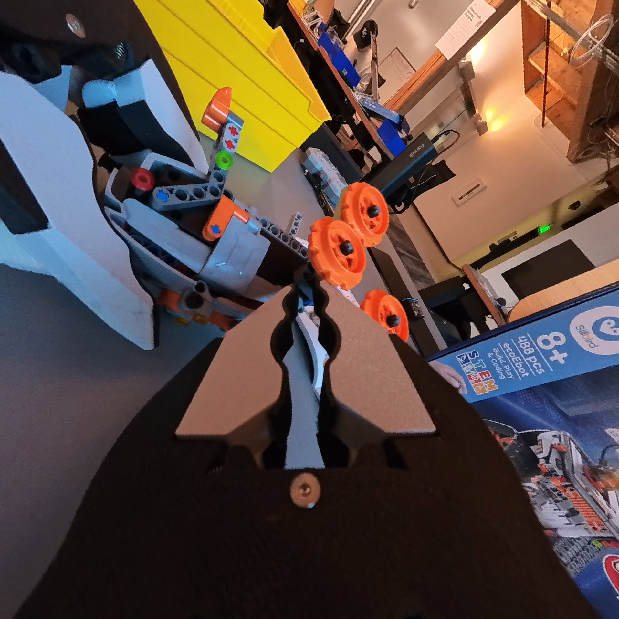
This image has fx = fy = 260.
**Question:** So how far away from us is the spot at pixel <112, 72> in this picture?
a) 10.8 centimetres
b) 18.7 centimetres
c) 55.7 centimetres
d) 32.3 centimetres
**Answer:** a

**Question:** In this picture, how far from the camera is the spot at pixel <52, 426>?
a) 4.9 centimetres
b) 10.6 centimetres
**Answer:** b

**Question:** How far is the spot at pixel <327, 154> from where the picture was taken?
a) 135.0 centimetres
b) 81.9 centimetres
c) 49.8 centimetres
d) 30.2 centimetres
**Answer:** c

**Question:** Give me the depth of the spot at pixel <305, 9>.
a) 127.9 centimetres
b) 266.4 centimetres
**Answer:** b

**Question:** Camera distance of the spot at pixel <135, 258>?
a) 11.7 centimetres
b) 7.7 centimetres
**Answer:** a

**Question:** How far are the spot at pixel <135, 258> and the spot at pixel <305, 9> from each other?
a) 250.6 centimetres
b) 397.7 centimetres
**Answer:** b

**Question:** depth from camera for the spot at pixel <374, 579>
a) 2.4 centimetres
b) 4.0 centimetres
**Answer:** b

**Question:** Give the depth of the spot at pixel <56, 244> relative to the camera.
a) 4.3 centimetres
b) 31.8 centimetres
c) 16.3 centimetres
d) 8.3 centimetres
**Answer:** d

